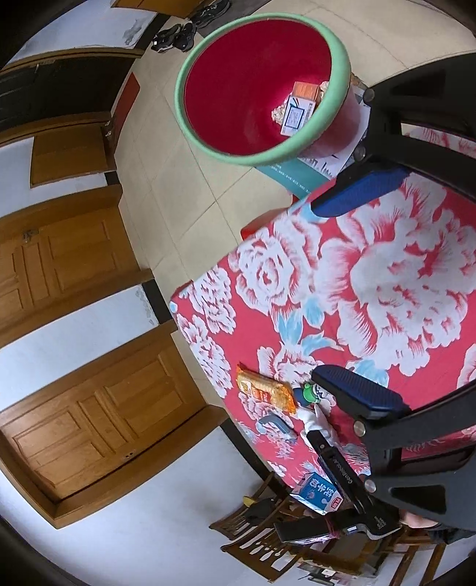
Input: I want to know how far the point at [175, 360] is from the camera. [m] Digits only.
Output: 1.8
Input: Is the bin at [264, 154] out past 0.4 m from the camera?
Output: no
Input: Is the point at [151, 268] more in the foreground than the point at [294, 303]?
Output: no
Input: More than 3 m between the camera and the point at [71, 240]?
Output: no
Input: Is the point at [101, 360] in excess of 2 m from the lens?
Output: no
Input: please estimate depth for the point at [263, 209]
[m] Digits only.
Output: 0.9
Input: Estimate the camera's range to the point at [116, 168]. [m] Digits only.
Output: 1.6
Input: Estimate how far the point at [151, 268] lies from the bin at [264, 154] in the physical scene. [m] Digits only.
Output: 1.7
